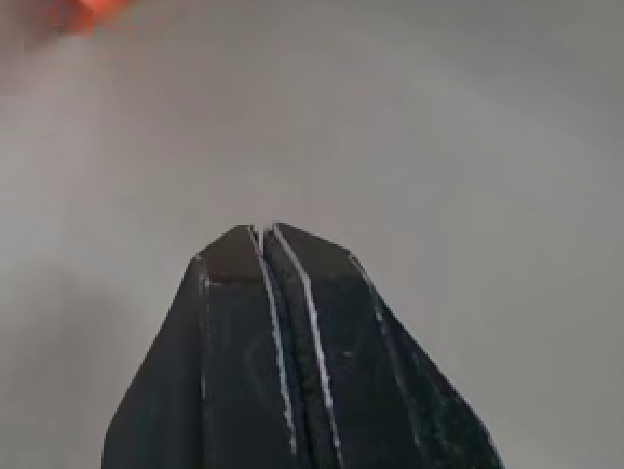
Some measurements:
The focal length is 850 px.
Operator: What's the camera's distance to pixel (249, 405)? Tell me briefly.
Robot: 0.066 metres, roughly.
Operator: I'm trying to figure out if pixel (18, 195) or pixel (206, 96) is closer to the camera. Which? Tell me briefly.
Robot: Pretty sure it's pixel (18, 195).
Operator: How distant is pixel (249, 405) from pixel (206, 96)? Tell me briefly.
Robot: Best guess: 0.094 metres.
